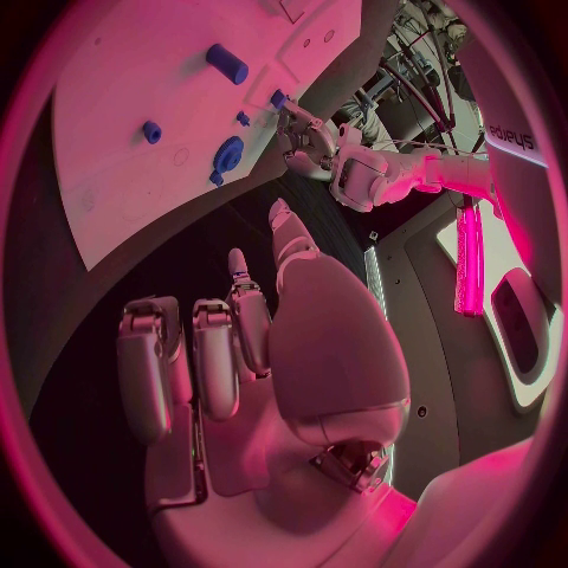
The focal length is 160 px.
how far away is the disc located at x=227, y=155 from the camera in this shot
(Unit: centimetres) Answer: 22.1 cm
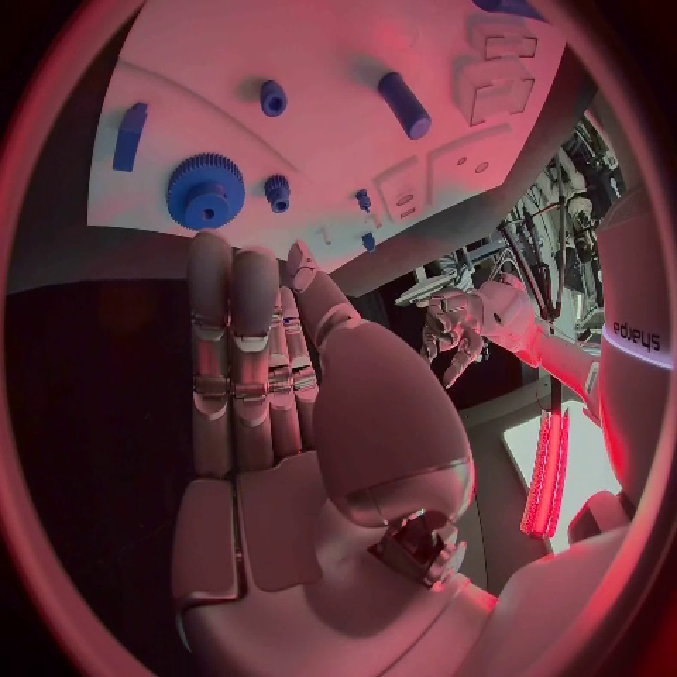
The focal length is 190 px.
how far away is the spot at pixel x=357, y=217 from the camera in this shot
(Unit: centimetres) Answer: 24.2 cm
